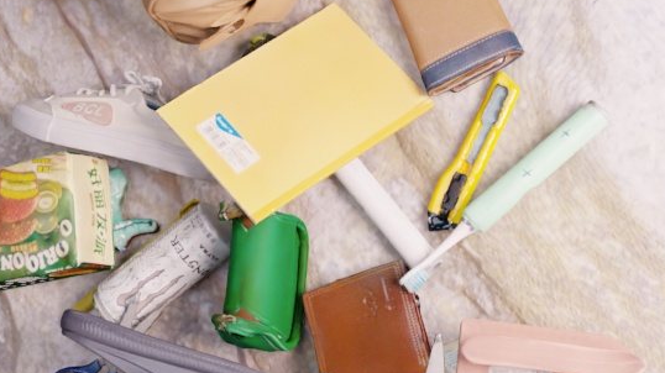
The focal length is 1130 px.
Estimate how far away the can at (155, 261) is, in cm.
109.1
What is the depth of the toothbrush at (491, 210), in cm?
96.4
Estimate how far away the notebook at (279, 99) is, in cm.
101.1
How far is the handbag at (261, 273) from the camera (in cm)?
101.7
